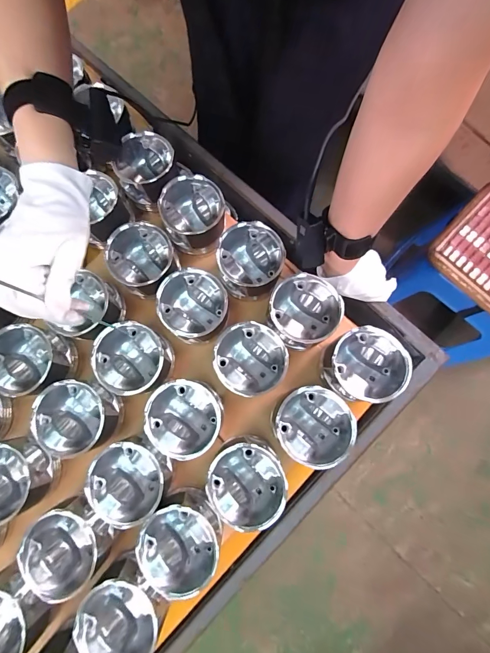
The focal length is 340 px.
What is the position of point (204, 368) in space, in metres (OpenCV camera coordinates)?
(-0.063, 0.061, 0.513)

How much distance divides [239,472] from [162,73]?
1.51m

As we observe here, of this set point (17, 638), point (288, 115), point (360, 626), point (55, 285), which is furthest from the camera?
point (360, 626)

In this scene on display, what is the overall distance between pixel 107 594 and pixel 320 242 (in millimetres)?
508

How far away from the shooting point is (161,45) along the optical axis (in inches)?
50.48

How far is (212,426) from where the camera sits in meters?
0.46

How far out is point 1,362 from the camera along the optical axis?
43.9cm

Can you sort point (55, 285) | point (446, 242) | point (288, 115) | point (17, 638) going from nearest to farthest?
point (55, 285) → point (17, 638) → point (288, 115) → point (446, 242)

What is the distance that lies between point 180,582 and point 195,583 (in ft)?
0.06

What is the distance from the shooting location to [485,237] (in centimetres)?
76.4

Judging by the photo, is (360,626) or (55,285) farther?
(360,626)

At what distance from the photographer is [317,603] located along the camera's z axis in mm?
1060

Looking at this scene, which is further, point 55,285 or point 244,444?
point 244,444

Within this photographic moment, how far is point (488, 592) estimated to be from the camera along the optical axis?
3.476 feet

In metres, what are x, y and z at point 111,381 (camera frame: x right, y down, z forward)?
(-0.177, 0.071, 0.442)

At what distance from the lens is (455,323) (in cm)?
115.8

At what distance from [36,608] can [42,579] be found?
4.5 cm

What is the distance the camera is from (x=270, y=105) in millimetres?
525

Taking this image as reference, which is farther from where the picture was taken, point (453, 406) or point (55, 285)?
point (453, 406)

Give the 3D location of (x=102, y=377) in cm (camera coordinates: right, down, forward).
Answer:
(-18.5, 6.4, 43.0)

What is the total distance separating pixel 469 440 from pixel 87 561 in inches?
46.47

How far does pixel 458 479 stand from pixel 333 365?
972 mm

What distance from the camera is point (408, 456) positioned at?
1106 mm
